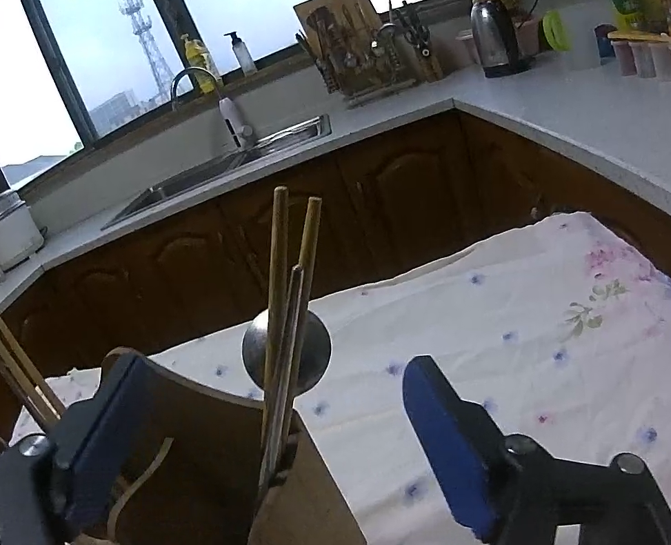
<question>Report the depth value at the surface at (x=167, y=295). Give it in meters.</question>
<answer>About 1.219 m from the camera.</answer>
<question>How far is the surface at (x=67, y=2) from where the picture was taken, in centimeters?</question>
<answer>131.5 cm.</answer>
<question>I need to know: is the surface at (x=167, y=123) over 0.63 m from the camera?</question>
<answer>yes</answer>
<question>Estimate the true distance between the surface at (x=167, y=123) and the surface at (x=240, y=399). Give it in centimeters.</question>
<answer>My estimate is 160.3 cm.</answer>
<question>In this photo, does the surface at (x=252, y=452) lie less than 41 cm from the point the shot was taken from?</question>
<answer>yes</answer>
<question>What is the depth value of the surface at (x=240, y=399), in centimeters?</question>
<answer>16.6 cm.</answer>
